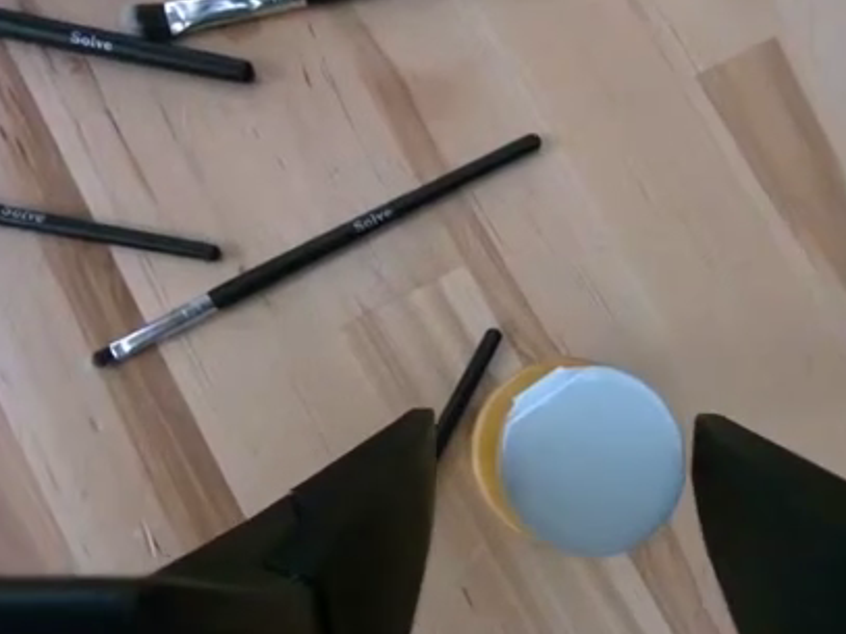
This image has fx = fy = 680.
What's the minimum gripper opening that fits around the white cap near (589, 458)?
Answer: 3 cm, roughly.
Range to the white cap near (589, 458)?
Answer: The camera is 10 cm from the white cap near (589, 458).
